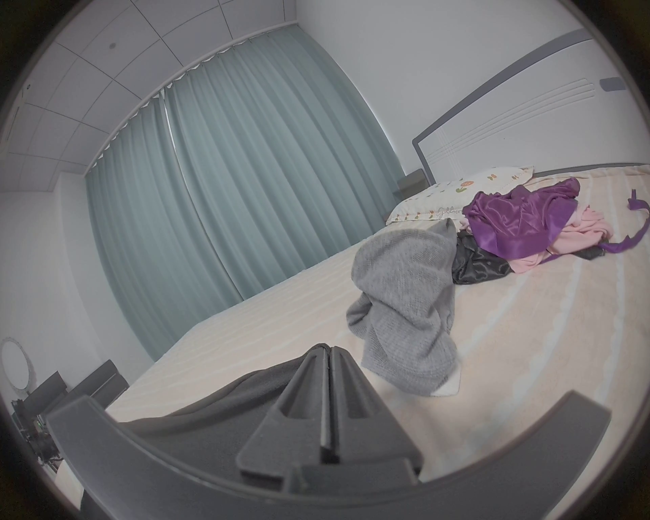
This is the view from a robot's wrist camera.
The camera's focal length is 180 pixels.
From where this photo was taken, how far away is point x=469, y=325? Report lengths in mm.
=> Roughly 167 millimetres from the viewpoint.
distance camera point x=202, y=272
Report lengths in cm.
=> Looks like 128.8 centimetres.
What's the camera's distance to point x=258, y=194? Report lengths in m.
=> Close to 1.264 metres.
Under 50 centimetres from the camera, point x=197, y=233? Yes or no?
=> no
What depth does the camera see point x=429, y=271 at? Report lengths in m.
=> 0.198 metres, roughly.
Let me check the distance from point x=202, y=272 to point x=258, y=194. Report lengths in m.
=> Approximately 0.793 metres.
